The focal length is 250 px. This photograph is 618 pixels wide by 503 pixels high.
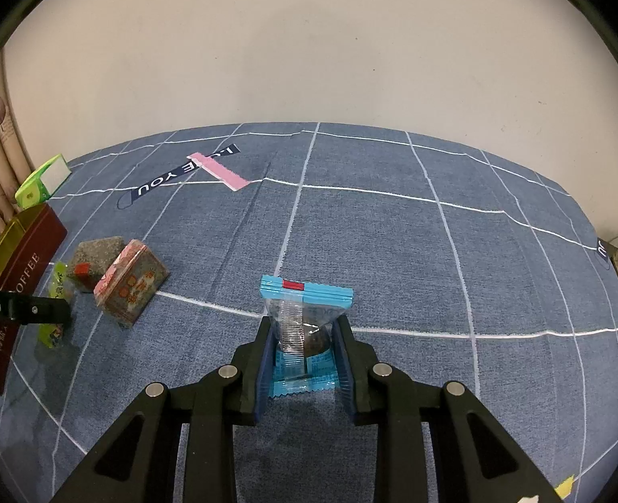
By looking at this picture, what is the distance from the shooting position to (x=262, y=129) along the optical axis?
12.58 inches

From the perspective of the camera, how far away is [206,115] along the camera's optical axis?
0.34 meters

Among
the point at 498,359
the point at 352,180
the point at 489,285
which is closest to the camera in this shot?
the point at 498,359

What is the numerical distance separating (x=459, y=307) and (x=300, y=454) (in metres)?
0.12

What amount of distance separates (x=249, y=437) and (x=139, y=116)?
52.6 cm

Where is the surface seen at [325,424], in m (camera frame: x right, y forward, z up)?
(0.008, 0.095, -0.081)

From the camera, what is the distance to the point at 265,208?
19.8 centimetres

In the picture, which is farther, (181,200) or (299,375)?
(181,200)

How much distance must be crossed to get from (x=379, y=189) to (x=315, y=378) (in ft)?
0.56

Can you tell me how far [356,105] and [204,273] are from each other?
302 mm

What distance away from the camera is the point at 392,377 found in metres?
0.07

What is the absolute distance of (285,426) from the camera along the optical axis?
9.5cm

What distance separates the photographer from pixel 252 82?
298 mm

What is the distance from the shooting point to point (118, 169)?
0.29m

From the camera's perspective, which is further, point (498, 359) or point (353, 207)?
point (353, 207)

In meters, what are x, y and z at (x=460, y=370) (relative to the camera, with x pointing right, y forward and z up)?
(0.085, 0.107, -0.065)

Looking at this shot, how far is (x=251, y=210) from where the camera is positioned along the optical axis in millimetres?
196

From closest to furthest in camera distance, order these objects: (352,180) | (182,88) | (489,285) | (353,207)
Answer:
(489,285), (353,207), (352,180), (182,88)

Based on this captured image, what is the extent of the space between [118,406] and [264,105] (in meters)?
0.39

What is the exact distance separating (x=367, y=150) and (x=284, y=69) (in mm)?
174

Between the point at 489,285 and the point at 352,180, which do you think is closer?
the point at 489,285

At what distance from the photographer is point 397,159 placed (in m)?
0.25

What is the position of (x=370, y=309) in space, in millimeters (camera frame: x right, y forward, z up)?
(36, 136, -33)
